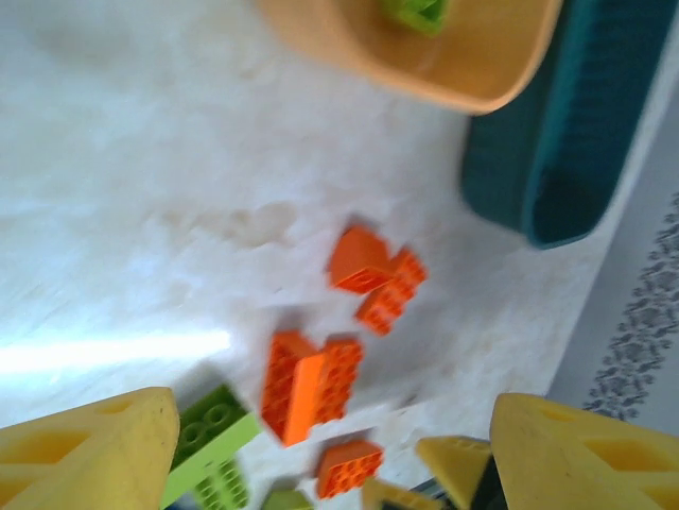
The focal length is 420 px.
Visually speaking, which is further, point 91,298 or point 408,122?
point 408,122

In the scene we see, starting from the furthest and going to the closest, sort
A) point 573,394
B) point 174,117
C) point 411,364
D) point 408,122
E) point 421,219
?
point 573,394 > point 411,364 > point 421,219 > point 408,122 > point 174,117

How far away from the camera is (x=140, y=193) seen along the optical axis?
186mm

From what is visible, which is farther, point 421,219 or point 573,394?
point 573,394

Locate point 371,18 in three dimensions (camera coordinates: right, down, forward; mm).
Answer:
(21, -130, 225)

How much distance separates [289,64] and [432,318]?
248 millimetres

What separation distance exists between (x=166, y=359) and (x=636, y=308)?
694 millimetres

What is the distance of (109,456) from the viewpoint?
0.220 ft

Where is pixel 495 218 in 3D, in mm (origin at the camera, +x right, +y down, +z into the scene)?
(123, -30, 312)

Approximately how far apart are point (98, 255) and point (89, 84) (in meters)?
0.07

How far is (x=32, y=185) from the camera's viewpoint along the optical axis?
16.0 centimetres

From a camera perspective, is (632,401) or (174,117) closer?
(174,117)

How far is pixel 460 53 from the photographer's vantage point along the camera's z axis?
251 mm

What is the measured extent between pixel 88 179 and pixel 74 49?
49 millimetres

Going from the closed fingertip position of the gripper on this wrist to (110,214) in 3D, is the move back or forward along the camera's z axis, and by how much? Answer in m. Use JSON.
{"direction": "forward", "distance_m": 0.087}

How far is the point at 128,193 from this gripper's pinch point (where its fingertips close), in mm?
142

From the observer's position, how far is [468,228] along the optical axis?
0.36 meters

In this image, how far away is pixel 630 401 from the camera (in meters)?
0.64

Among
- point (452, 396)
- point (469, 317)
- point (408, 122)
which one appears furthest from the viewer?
point (452, 396)

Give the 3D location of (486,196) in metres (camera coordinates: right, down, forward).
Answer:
(0.114, -0.046, 0.307)

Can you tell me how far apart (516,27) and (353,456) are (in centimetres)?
32.1

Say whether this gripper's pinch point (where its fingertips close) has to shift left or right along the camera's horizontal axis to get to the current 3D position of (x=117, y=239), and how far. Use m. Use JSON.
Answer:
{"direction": "left", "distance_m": 0.097}

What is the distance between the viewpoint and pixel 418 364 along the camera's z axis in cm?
38.3

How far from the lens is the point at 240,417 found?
22.8cm

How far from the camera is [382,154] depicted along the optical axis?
269 millimetres

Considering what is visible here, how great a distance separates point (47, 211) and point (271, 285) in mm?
119

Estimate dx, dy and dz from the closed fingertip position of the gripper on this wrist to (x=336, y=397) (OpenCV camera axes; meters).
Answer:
(0.002, 0.068, 0.213)
